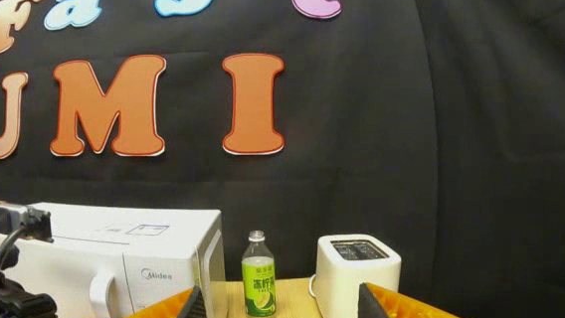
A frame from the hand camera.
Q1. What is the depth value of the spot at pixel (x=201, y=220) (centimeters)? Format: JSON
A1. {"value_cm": 48.4}

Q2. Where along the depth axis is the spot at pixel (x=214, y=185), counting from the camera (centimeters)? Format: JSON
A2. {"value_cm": 84.7}

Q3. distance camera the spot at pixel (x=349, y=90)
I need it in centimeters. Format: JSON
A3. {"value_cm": 90.8}

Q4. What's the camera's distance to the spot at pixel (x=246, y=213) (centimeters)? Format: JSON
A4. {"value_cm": 85.9}

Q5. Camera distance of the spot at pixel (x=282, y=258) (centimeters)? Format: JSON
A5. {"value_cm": 87.2}

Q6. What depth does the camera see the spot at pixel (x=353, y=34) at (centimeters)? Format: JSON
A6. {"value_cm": 92.2}

